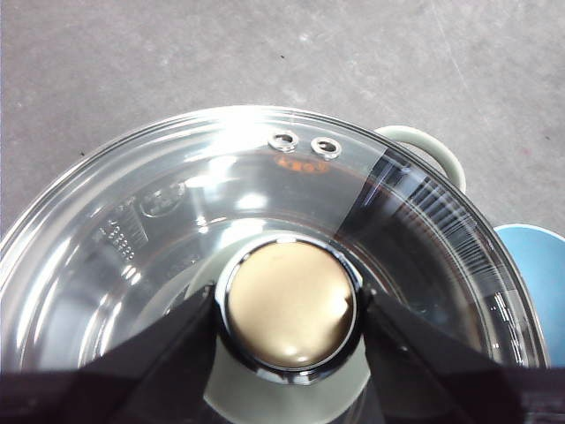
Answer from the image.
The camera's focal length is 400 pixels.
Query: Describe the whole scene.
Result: A clear, shiny round lid with a tan-topped knob fills much of the view, with dark gripper parts at the bottom edge. A pale curved handle sticks out past the lid's rim, and part of a blue round object is visible at the right. Everything rests on a speckled grey surface.
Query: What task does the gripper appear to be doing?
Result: Handling a pot lid by its knob
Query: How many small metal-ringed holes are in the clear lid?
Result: Two
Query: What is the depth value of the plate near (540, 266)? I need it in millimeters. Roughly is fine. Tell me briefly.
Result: About 317 mm.
